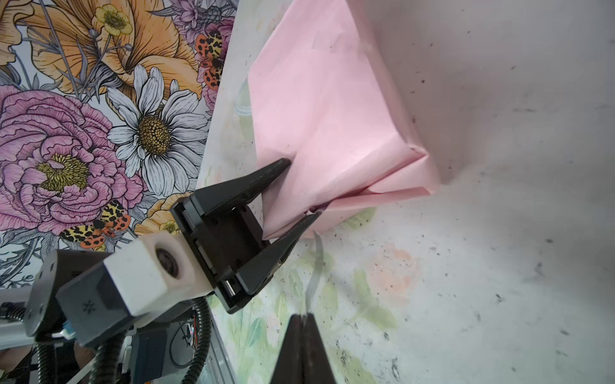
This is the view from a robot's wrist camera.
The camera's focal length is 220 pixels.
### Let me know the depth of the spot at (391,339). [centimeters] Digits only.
17.6

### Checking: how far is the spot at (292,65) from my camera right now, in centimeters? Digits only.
19.6

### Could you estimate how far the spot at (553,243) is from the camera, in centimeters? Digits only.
11.8

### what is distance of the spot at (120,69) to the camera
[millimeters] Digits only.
555

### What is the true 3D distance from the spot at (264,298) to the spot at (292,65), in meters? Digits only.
0.282

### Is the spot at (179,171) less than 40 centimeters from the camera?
no

